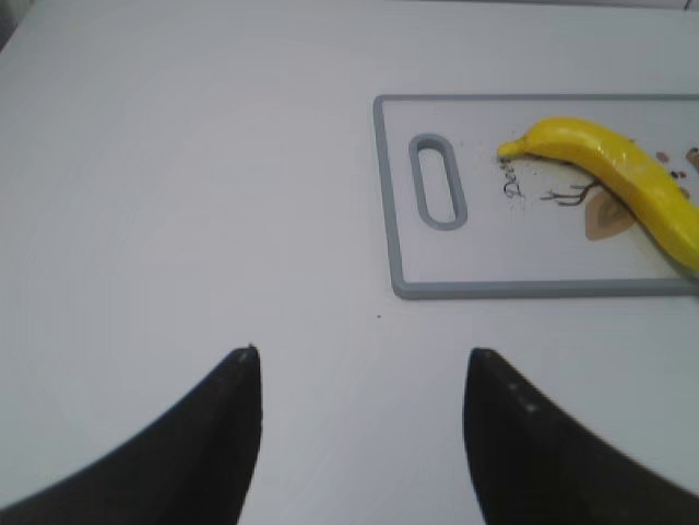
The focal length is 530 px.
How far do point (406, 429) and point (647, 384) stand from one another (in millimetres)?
167

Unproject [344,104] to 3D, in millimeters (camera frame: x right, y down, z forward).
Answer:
(-8, -139, 525)

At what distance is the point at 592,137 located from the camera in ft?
1.492

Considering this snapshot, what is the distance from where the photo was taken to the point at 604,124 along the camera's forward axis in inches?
20.27

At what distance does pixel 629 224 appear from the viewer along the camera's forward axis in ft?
1.443

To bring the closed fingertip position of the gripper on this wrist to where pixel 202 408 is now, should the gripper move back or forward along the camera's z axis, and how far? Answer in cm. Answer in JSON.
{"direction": "back", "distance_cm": 3.0}

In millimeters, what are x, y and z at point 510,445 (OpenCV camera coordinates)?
(27, 33, 91)

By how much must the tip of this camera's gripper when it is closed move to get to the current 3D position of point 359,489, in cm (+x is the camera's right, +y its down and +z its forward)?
(0.2, 10.8, 19.4)

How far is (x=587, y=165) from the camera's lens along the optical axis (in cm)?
46.2

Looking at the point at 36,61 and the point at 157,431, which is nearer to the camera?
the point at 157,431

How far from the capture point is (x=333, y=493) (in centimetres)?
31.2

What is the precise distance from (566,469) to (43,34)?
66.3cm

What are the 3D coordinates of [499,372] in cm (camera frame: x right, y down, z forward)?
(2.8, 2.4, 10.4)

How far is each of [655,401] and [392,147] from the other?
11.13 inches

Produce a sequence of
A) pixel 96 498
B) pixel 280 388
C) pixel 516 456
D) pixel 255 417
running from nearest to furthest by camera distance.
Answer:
pixel 96 498 → pixel 516 456 → pixel 255 417 → pixel 280 388

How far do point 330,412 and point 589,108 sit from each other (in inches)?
15.39

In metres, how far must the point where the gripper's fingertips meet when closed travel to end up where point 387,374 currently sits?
0.244

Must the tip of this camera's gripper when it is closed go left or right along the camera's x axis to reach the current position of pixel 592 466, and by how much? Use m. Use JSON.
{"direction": "right", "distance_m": 0.031}

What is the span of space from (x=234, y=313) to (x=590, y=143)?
32.1 centimetres

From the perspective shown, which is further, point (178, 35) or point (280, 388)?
point (178, 35)

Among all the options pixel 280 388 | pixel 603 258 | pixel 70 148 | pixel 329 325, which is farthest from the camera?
pixel 70 148

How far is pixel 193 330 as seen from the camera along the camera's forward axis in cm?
37.0

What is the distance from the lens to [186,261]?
0.404 m

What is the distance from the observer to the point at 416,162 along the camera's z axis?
47.2cm

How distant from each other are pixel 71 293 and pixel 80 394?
0.259ft

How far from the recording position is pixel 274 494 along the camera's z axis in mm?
310
